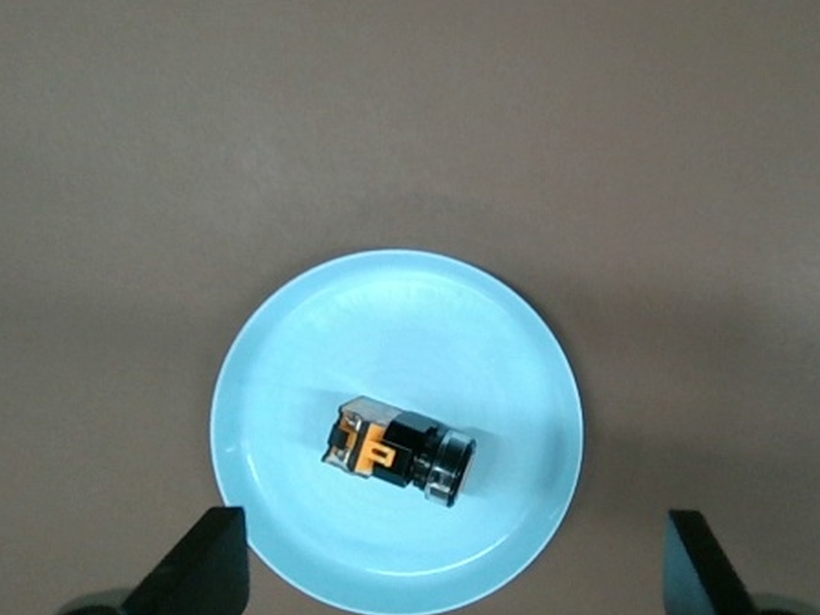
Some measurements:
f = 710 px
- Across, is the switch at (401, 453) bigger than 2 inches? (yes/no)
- no
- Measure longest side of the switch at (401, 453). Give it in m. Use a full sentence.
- In the real world, the longest dimension of the switch at (401, 453) is about 0.067 metres.
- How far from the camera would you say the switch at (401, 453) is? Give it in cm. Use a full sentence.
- The distance from the camera to the switch at (401, 453) is 33.3 centimetres.
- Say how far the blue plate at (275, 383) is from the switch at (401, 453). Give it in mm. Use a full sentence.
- Measured point to point, the blue plate at (275, 383) and the switch at (401, 453) are 83 millimetres apart.
